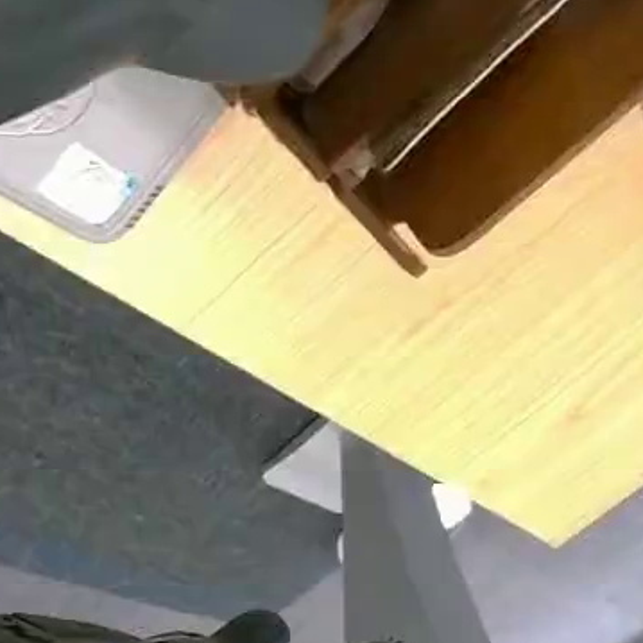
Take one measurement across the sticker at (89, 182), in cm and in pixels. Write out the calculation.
True span ≈ 2.2 cm
Edges: (71, 212), (103, 160)
Span in pixels = √((103 − 71)² + (212 − 160)²) = 61 px
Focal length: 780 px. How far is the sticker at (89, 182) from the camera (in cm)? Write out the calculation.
Distance from the camera = focal length × true span ÷ span in pixels = 780 × 2.2 ÷ 61 = 28.1 cm
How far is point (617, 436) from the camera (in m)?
0.550
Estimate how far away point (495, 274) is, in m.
0.401
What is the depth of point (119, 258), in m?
0.324
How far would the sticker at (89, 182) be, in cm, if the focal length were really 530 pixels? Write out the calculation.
Distance from the camera = focal length × true span ÷ span in pixels = 530 × 2.2 ÷ 61 = 19.1 cm
